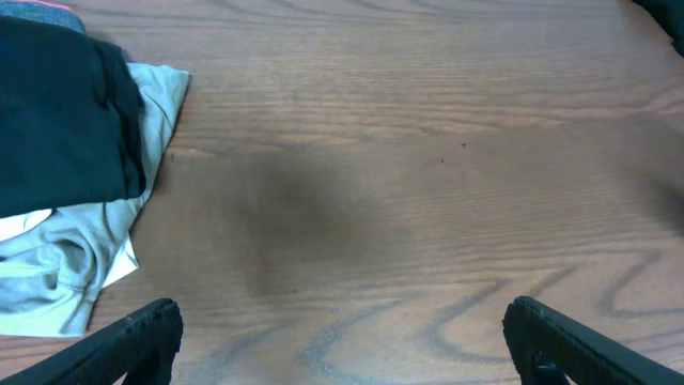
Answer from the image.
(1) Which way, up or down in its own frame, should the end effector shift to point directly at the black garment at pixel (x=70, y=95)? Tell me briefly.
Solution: It's up.
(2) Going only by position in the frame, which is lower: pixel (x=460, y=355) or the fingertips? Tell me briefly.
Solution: In the frame, pixel (x=460, y=355) appears lower than the fingertips.
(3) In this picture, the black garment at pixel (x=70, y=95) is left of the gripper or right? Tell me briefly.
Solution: I'm going with left.
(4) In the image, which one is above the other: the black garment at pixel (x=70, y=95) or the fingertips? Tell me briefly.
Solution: The black garment at pixel (x=70, y=95) appears above the fingertips in the image.
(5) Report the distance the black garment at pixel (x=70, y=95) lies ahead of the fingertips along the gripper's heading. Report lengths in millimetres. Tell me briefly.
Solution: Something like 214 millimetres.
